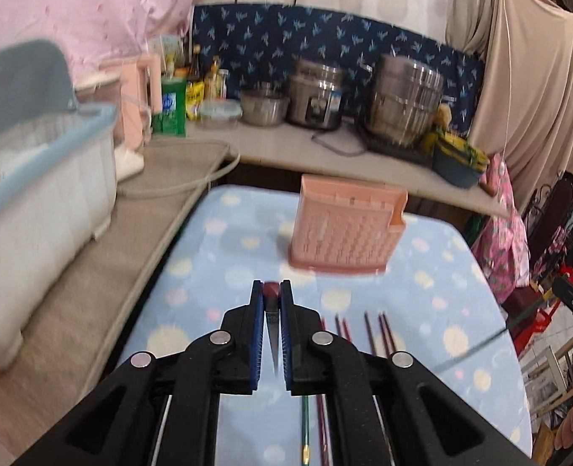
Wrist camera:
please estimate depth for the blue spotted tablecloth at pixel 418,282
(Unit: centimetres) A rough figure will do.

45cm

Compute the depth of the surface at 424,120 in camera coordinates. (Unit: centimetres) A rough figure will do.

78cm

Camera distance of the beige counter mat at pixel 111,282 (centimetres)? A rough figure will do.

28cm

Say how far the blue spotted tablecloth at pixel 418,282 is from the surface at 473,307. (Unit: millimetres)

144mm

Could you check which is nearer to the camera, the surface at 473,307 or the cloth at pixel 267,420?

The cloth at pixel 267,420

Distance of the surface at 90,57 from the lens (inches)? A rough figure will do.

16in

